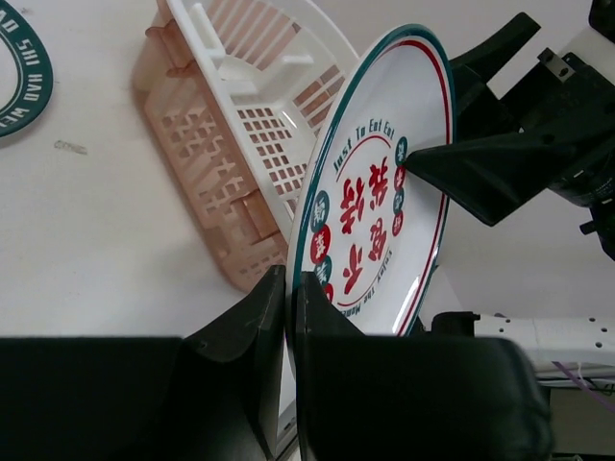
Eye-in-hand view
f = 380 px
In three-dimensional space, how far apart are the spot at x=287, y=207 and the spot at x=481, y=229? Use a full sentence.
The 3D distance between the spot at x=287, y=207 and the spot at x=481, y=229 comes to 481 millimeters.
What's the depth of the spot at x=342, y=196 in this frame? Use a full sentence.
Relative to the camera, the spot at x=342, y=196 sits at a depth of 184 millimeters.
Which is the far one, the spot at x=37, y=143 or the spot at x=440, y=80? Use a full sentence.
Given the spot at x=37, y=143 and the spot at x=440, y=80, the farther one from the lens is the spot at x=37, y=143.
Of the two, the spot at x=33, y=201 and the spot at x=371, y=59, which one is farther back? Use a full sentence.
When the spot at x=33, y=201 and the spot at x=371, y=59 are compared by camera distance, the farther is the spot at x=33, y=201.
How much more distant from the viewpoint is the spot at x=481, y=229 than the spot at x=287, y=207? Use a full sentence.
Behind the spot at x=287, y=207, at a greater camera distance, sits the spot at x=481, y=229, by 271 millimeters.
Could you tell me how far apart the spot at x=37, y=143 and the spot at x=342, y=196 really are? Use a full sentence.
Taking depth into account, the spot at x=37, y=143 and the spot at x=342, y=196 are 353 millimeters apart.
